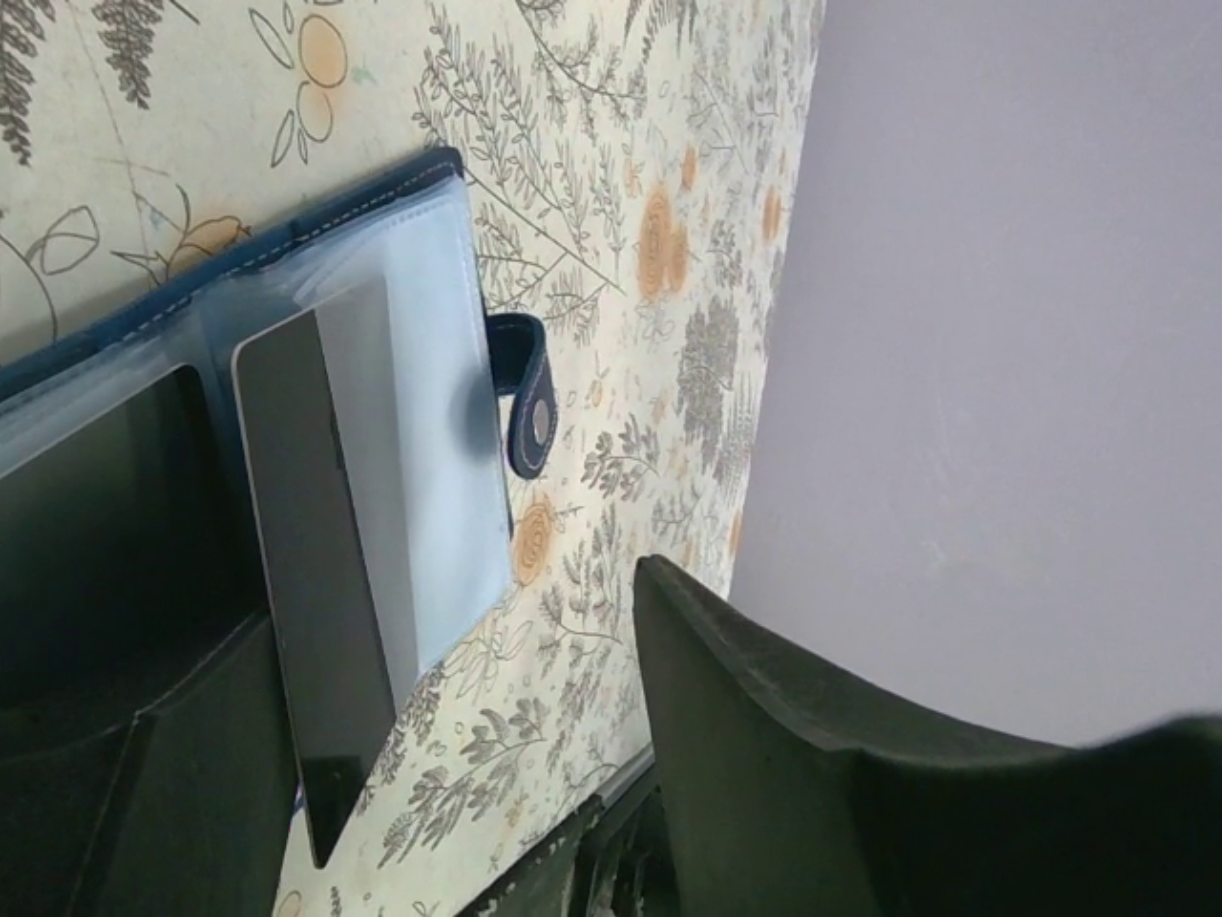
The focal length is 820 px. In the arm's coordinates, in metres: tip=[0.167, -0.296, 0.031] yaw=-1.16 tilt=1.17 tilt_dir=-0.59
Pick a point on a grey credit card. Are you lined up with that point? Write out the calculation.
Grey credit card: at (331, 648)
Where the gripper would land if it went straight down: (402, 551)
Gap right in the picture ≈ -0.026 m
Gap up in the picture ≈ -0.006 m
Picture right, in the arm's axes = (cos(yaw), sin(yaw)) = (cos(-1.16), sin(-1.16)) = (0.399, -0.917)
Picture up, in the arm's axes = (-sin(yaw), cos(yaw)) = (0.917, 0.399)
Move = gap right × picture right + gap up × picture up = -0.026 × (0.399, -0.917) + (-0.006) × (0.917, 0.399) = (-0.016, 0.021) m
Target = tip + move = (0.167, -0.296) + (-0.016, 0.021) = (0.151, -0.275) m
Length of the move = √((-0.016)² + 0.021²) = 0.026 m
Lined up (within 0.02 m)? 0.026 ≥ 0.02, so no
